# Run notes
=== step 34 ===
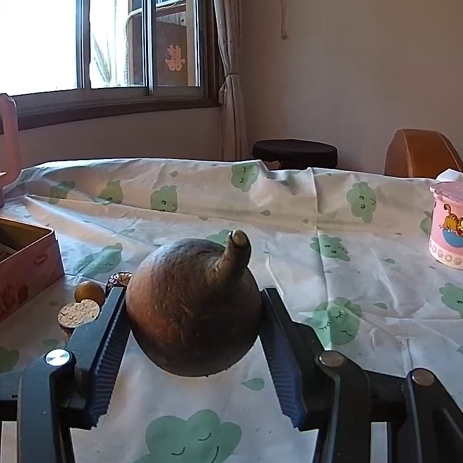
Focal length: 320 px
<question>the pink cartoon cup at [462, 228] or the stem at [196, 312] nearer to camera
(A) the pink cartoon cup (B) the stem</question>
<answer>B</answer>
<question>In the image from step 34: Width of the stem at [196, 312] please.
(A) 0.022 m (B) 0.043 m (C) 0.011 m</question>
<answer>B</answer>
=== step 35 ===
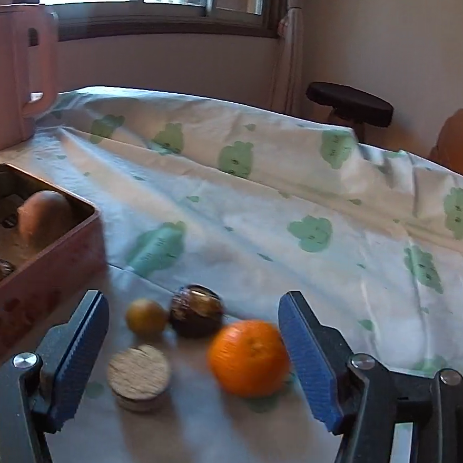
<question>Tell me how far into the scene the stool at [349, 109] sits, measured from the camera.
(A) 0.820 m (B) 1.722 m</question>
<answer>B</answer>
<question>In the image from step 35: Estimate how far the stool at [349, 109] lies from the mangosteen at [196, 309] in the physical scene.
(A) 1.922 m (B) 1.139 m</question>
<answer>A</answer>
